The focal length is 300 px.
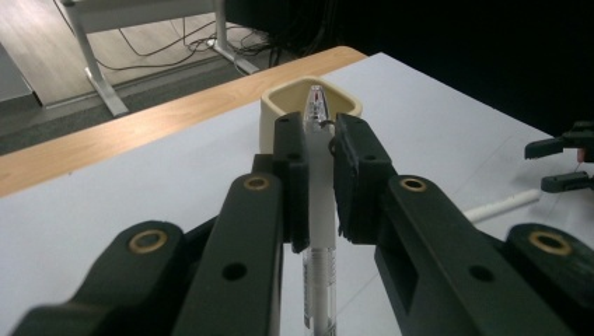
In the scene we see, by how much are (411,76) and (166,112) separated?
0.449 metres

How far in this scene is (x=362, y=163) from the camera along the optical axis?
3.25 inches

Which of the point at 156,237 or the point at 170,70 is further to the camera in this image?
the point at 170,70

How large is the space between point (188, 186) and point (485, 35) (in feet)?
3.912

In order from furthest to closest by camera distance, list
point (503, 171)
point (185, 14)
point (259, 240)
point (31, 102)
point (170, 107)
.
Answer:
point (185, 14), point (31, 102), point (170, 107), point (503, 171), point (259, 240)

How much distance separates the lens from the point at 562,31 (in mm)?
917

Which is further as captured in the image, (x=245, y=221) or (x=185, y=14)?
(x=185, y=14)

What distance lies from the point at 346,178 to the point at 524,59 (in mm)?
1245

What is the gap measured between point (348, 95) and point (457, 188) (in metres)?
0.196

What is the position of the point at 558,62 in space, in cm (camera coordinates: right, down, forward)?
(83.0, -33.2, 95.0)

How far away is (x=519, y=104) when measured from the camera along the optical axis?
1.071m

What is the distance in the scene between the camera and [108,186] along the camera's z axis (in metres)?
0.328

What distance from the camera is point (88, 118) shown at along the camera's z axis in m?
1.336

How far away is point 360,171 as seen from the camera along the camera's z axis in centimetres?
8.3

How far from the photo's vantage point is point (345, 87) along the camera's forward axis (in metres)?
0.526

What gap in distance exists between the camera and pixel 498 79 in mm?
1094

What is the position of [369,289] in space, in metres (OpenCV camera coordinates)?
(0.068, 0.112, 0.277)

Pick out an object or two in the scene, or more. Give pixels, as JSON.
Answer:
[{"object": "cream square cup", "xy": [276, 128]}]
